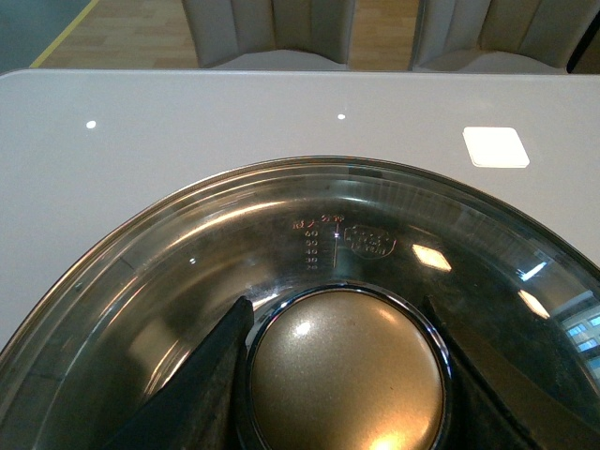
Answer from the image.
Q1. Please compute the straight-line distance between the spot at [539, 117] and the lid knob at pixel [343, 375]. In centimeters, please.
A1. 49.7cm

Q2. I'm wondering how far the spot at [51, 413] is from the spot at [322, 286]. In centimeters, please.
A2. 11.7cm

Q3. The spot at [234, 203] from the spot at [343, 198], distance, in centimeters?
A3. 5.4cm

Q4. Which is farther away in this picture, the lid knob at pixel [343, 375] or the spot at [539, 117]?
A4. the spot at [539, 117]

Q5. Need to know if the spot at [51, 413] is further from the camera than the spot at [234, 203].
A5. nope

